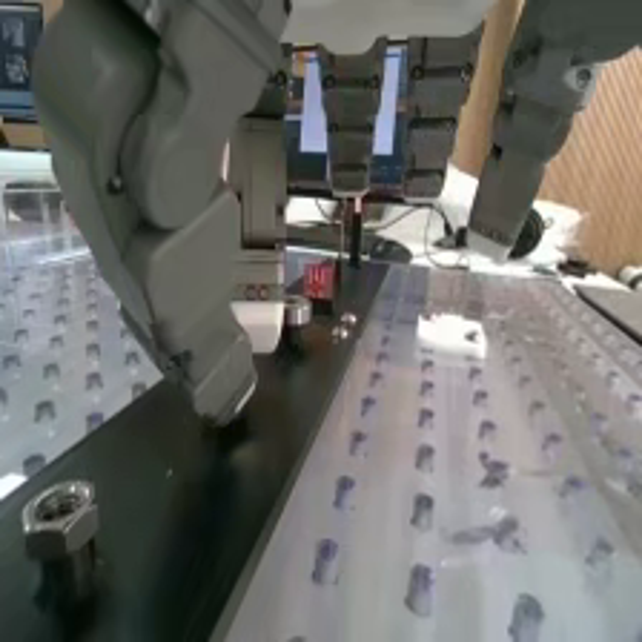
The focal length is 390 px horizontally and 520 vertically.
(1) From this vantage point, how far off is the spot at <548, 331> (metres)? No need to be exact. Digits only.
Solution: 0.27
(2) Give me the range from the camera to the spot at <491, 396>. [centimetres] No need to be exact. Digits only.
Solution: 18
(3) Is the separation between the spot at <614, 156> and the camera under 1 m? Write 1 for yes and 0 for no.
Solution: 0
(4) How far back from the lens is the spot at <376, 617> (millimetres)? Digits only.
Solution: 89
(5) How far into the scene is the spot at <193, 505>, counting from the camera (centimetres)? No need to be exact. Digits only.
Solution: 11
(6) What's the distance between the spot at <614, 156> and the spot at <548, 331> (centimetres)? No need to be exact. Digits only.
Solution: 254
